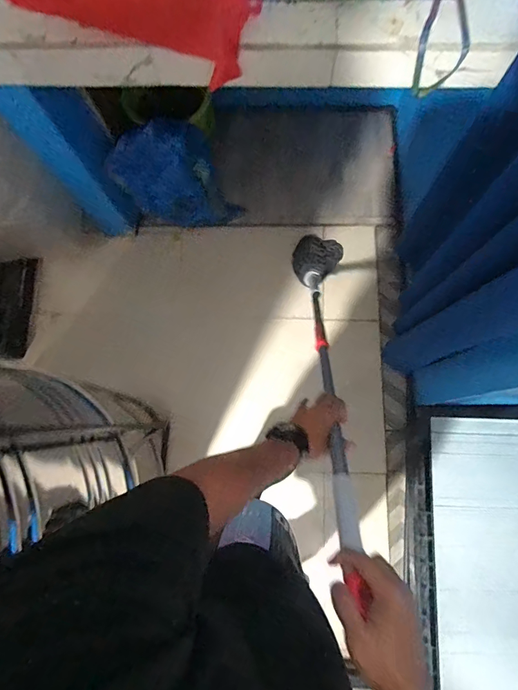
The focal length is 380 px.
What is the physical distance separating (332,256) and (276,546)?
47.70 inches

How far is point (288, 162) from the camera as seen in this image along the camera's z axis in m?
1.64

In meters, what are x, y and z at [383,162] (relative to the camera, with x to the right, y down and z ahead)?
(0.530, -0.770, 1.630)

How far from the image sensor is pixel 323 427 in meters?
0.65

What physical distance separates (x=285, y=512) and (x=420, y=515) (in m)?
0.46

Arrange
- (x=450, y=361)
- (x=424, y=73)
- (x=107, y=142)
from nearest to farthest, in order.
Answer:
(x=424, y=73) < (x=450, y=361) < (x=107, y=142)

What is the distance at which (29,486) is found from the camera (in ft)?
2.09

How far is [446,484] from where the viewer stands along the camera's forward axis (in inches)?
48.46

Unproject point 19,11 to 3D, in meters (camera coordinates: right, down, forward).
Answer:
(-0.466, -0.650, 0.785)

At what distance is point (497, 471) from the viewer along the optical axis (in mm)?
1234

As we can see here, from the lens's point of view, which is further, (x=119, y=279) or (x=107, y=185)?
(x=119, y=279)

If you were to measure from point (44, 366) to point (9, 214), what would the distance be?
0.62m

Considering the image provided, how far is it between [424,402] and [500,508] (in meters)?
0.41

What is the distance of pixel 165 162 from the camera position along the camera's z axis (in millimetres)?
1513

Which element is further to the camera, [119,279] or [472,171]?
[119,279]

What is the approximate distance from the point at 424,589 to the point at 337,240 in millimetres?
1291

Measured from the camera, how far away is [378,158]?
5.369 feet

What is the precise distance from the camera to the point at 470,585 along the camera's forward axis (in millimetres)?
1183

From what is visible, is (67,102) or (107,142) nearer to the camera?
(67,102)

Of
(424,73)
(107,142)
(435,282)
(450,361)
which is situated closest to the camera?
(424,73)

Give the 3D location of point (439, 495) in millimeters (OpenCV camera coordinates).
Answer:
(594, 495, 1228)

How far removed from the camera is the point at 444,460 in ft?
4.07

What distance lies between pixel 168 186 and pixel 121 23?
75.1 cm
